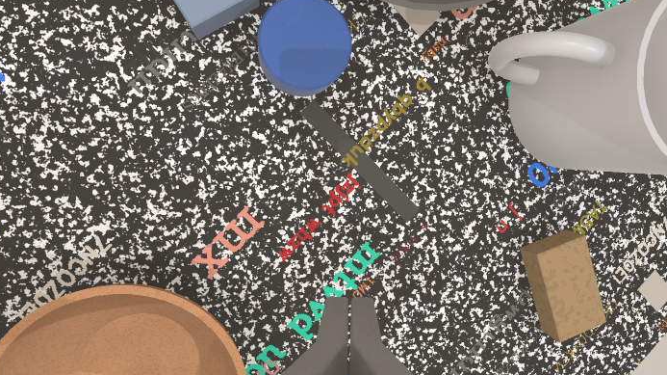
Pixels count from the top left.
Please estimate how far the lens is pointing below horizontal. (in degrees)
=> 80
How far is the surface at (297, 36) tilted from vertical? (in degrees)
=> 90
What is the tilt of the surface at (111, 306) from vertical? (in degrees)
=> 37
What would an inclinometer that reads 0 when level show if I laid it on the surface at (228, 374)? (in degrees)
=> 60
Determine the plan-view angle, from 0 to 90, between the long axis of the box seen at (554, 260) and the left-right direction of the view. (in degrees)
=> 72
